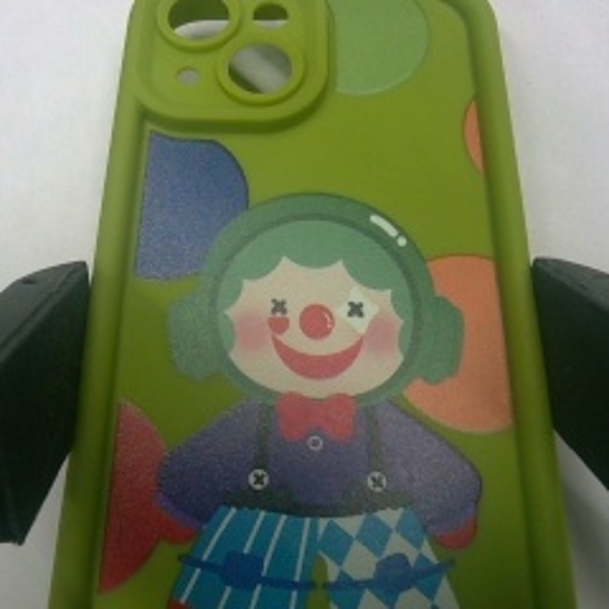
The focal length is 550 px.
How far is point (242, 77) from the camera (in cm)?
10.0
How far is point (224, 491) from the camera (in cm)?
7.7
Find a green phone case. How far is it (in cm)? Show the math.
Pixel: (315, 465)
Endpoints: (92, 304), (531, 304)
Span in the image = 531 − 92 = 439 px
True span ≈ 6.8 cm
Depth = focal length × true span / span in the image = 550 × 6.8 / 439 = 8.5 cm
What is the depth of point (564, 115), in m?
0.117
